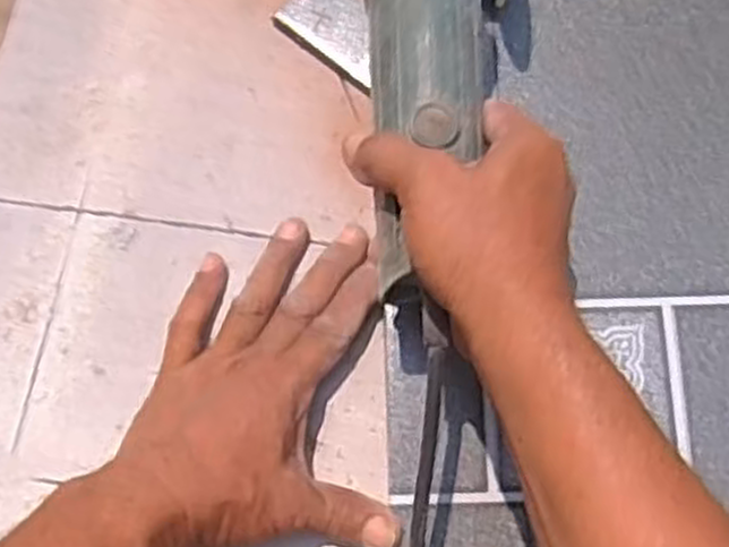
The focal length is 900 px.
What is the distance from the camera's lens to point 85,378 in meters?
0.513

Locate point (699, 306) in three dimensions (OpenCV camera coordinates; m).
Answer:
(0.184, 0.017, 0.489)

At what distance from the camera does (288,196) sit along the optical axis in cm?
53.4

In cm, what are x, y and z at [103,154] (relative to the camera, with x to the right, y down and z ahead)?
(-15.8, -7.3, 55.0)

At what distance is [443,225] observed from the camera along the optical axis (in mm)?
380

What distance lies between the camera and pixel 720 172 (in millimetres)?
509

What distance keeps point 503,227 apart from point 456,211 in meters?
0.021

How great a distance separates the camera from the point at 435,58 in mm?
438

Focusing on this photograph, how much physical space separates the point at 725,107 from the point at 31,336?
42.4 cm

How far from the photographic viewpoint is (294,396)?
0.470 metres

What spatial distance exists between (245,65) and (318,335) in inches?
7.34

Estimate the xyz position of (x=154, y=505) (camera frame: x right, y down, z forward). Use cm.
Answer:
(-9.1, 10.0, 40.0)

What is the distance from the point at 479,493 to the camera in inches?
18.48

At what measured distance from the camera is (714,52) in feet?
1.736

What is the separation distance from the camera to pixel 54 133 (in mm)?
555
